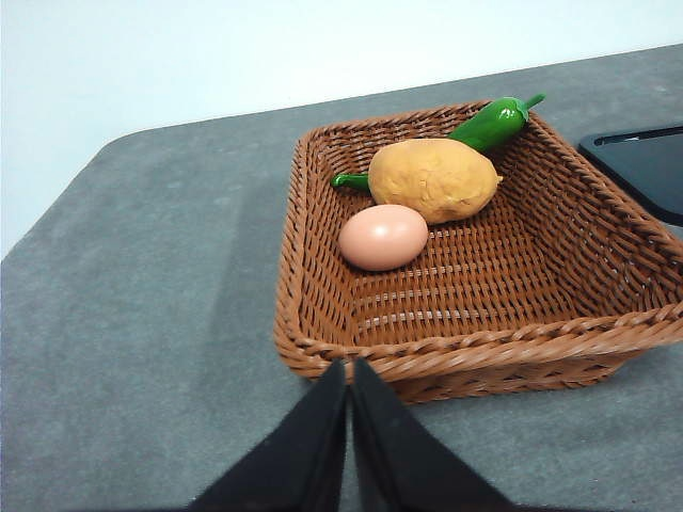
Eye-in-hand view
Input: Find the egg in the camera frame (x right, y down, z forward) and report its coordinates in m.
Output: (0.022, -0.013, 0.310)
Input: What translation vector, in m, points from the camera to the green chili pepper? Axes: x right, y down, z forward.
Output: (0.111, -0.105, 0.379)
